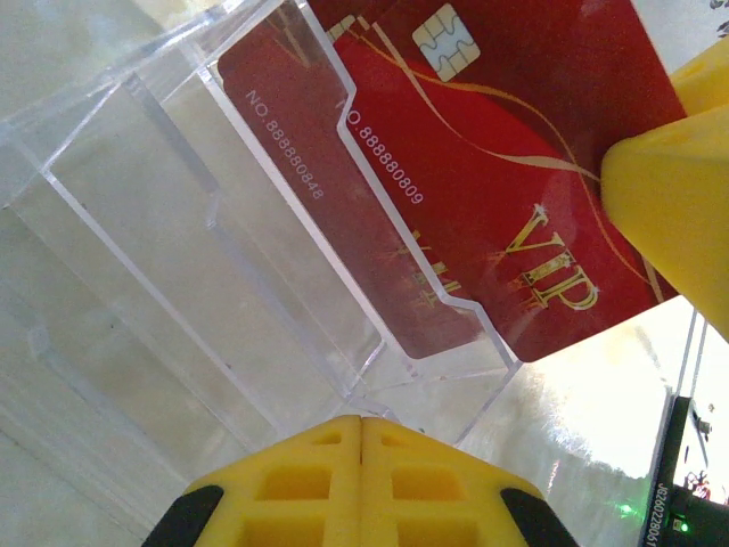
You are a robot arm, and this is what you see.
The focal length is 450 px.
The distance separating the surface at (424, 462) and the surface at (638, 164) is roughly 6.0 centimeters.
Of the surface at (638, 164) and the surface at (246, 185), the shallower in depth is the surface at (638, 164).
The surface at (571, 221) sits 9.2 centimeters from the camera.
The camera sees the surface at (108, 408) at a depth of 10.9 centimeters.
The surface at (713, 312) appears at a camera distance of 7.1 centimeters.
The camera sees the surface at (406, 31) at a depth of 8.0 centimeters.
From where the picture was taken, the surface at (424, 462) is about 7.2 centimeters away.
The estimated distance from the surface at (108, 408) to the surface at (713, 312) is 12.7 centimeters.
